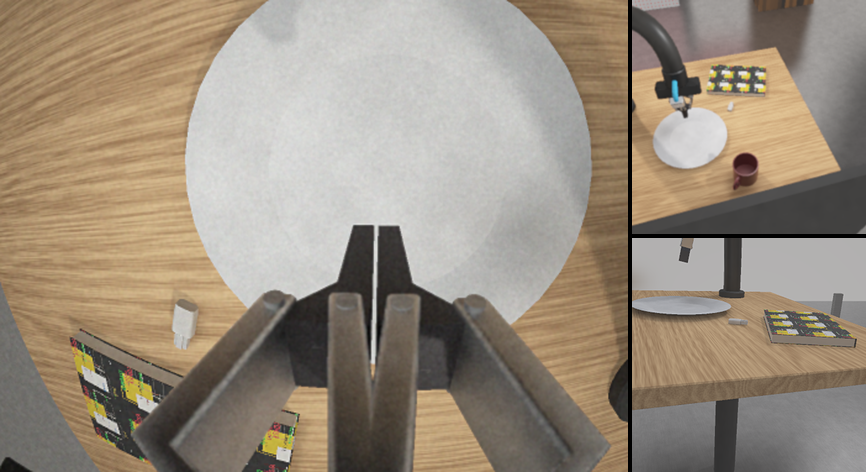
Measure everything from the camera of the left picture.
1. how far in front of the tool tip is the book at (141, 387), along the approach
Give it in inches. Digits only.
2.8
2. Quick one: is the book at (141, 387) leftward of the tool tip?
yes
